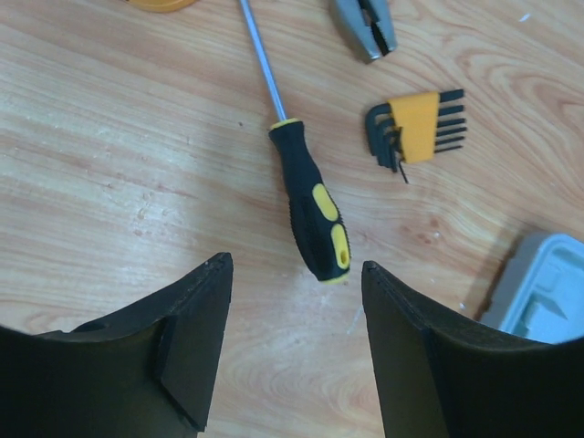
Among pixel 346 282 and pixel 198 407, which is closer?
pixel 198 407

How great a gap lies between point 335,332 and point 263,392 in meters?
0.05

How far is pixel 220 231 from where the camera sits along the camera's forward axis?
7.31 inches

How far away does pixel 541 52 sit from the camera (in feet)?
0.69

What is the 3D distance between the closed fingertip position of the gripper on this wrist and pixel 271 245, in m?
0.04

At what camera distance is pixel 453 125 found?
0.20 m

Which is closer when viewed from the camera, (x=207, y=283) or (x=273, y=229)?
(x=207, y=283)

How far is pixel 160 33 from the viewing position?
16.7 cm

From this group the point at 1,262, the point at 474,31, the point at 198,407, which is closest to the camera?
the point at 198,407

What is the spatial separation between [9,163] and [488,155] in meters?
0.25

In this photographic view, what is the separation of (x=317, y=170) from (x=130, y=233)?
0.10 meters

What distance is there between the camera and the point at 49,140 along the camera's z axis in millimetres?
164

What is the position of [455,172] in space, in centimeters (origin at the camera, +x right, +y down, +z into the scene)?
(9.3, -2.9, 20.9)

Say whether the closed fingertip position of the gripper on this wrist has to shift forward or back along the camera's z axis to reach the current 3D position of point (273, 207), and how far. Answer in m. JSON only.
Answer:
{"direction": "forward", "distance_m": 0.040}

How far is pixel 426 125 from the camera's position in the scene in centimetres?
19.4

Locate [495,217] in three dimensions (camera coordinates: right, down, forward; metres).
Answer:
(0.122, -0.003, 0.218)

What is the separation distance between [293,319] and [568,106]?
213 mm

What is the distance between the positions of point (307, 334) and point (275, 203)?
3.06 inches

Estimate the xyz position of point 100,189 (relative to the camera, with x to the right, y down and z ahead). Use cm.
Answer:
(-9.5, -1.6, 17.1)

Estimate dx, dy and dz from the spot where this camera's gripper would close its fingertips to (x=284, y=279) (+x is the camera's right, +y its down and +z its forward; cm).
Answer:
(-0.7, 1.3, 4.7)

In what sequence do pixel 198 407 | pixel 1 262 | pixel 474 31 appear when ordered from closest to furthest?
1. pixel 198 407
2. pixel 1 262
3. pixel 474 31

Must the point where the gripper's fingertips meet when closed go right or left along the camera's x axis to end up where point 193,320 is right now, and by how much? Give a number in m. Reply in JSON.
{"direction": "left", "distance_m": 0.026}

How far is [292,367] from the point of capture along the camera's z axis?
205mm

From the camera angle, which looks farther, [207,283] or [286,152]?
[286,152]

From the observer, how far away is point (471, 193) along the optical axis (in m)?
0.21

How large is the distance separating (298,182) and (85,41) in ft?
0.38

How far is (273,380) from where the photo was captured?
0.20 meters
